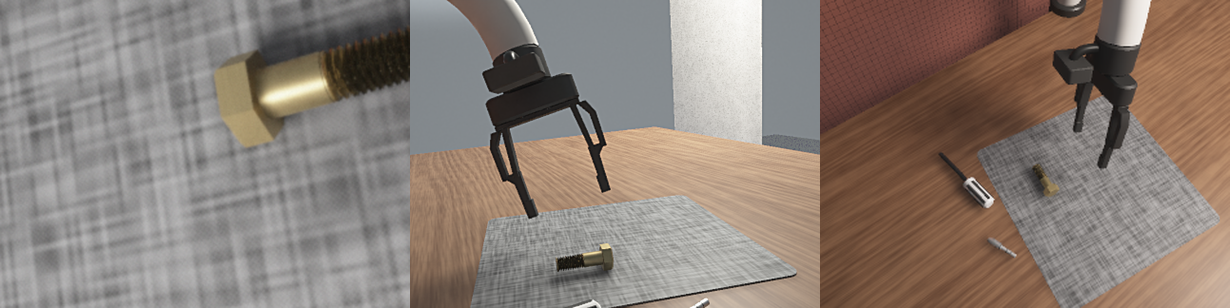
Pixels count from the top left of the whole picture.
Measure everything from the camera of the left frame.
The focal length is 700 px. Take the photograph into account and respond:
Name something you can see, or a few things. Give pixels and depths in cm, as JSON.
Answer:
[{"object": "bolt", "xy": [313, 81], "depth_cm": 19.5}]

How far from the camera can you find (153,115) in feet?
0.791

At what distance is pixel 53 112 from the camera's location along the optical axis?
260mm

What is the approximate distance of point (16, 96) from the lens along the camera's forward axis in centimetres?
26.9

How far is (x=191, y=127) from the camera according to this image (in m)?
0.234

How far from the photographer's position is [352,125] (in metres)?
0.209

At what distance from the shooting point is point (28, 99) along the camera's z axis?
10.47 inches

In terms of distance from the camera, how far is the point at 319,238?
209mm
